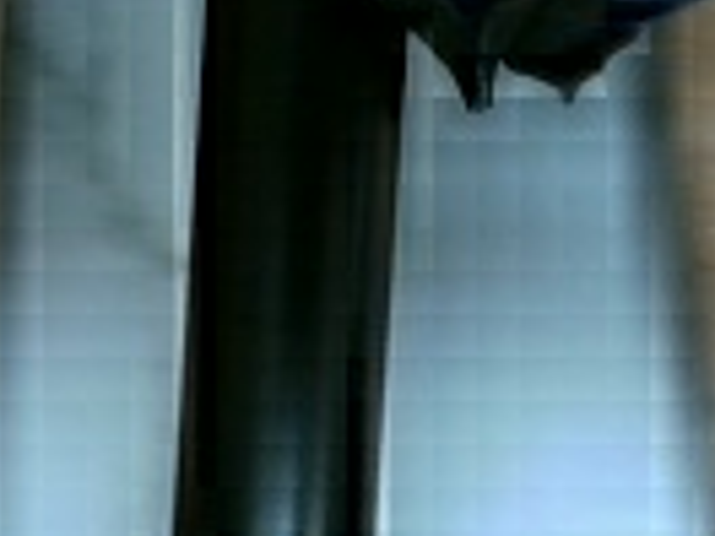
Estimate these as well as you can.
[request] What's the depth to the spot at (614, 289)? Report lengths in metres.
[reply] about 0.237 metres
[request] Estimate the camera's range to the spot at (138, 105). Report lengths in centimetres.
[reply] about 24.3 centimetres
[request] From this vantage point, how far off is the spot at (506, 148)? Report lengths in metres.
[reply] about 0.240 metres
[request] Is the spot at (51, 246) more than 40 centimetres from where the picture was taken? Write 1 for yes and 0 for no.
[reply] 0
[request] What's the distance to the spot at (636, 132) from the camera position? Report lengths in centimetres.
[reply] about 24.0 centimetres
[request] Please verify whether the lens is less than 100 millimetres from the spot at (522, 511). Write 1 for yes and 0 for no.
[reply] 0
